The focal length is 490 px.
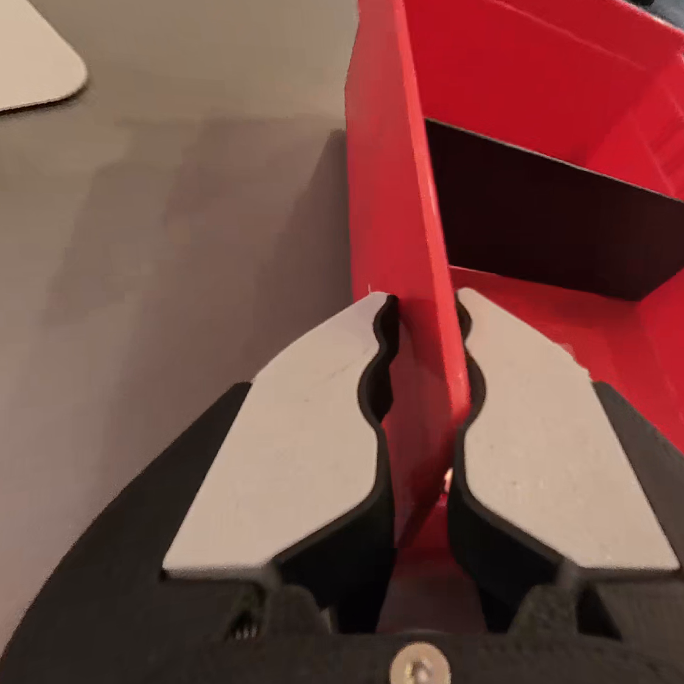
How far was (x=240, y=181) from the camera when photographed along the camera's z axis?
0.27 metres

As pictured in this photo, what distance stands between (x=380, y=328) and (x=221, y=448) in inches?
1.74

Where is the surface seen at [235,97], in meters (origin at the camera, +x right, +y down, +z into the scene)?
(-0.060, -0.149, 0.310)

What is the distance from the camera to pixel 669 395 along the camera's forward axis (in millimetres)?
242

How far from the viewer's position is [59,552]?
0.562 feet

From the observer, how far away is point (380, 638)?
0.05 metres

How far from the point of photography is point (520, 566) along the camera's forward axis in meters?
0.06

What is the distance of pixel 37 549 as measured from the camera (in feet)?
0.56

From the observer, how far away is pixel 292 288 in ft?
0.79

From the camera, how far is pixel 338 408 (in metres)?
0.09

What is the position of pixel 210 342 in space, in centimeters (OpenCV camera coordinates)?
(-5.2, 0.0, 21.9)

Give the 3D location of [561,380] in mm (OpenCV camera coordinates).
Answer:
(42, 7, 88)

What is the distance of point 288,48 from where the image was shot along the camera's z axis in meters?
0.35
